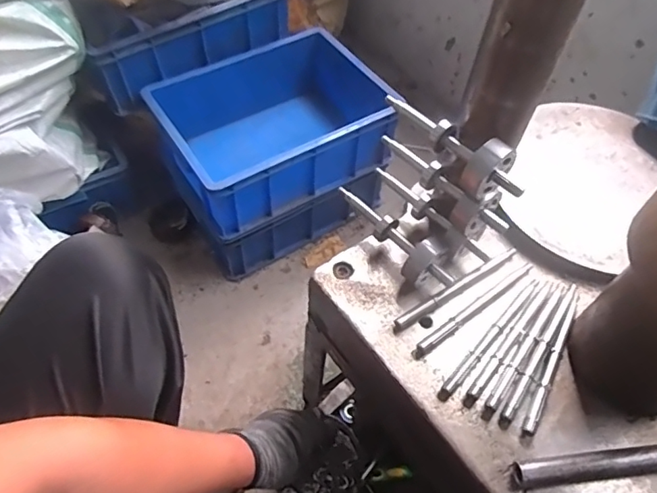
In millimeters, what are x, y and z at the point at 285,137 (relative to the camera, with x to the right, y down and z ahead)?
(-92, -232, 1110)

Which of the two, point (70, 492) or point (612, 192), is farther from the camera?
point (612, 192)

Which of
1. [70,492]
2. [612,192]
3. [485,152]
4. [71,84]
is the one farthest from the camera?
[71,84]

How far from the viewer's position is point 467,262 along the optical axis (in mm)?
578

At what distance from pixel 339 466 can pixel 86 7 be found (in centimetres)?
89.0

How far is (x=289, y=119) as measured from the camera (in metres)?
1.120

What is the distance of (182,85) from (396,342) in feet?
2.297

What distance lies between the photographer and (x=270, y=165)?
85.3 centimetres

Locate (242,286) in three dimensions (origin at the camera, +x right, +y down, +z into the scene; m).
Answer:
(-0.172, 0.080, 1.039)

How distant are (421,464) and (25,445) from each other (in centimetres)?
62.7

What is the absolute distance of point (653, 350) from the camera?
0.426 m

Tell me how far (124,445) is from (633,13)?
1.009m

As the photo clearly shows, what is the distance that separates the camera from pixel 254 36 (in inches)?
39.99

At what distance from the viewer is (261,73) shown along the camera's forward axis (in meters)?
1.054

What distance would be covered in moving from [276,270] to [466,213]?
2.047 ft

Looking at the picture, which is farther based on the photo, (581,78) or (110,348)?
(581,78)

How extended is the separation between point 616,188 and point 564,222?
9.7 cm

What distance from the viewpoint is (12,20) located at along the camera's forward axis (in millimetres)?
760

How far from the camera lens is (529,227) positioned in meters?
0.577

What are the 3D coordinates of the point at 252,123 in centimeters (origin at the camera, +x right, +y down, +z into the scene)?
(-16.1, -26.0, 110.6)

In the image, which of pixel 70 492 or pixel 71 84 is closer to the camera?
pixel 70 492

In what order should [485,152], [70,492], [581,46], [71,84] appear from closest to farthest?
[70,492] → [485,152] → [71,84] → [581,46]

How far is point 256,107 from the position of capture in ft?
3.622
